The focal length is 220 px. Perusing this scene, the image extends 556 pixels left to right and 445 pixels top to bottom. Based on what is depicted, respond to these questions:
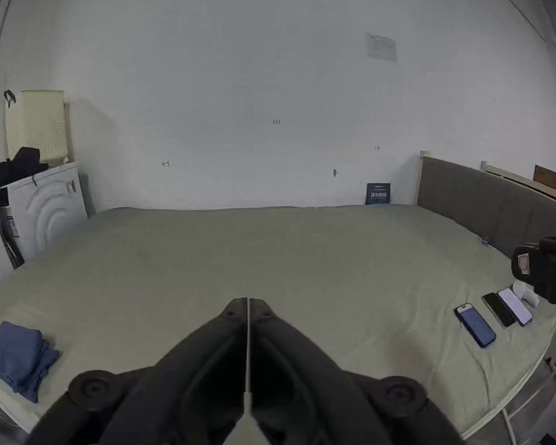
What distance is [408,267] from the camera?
25.79 inches

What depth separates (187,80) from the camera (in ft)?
3.119

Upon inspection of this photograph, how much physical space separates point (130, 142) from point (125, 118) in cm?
15.7

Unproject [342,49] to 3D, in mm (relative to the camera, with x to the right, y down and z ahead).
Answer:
(404, -965, 967)

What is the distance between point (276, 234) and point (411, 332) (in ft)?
1.997

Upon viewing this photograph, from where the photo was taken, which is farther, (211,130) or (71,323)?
(211,130)

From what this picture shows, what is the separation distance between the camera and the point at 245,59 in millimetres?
943

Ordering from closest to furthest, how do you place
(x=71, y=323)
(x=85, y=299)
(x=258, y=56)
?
1. (x=71, y=323)
2. (x=85, y=299)
3. (x=258, y=56)

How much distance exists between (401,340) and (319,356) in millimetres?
480

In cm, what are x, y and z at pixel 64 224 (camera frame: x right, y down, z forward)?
(-118.3, 3.5, 83.5)

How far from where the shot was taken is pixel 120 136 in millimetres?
1016

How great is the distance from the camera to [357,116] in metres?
1.129

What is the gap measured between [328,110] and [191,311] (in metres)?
1.153

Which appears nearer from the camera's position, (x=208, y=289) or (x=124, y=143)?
(x=208, y=289)

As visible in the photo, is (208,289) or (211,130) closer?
(208,289)

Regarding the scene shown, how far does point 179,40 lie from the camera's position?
842mm

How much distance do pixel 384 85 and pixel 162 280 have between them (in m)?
1.483

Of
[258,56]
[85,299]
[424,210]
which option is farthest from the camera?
[424,210]

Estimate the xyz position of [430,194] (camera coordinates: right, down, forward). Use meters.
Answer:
(0.920, -0.153, 1.123)

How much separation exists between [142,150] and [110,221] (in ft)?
1.499

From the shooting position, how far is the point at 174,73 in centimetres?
92.3

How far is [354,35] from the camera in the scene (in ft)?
3.055

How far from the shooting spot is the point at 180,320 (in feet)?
1.461
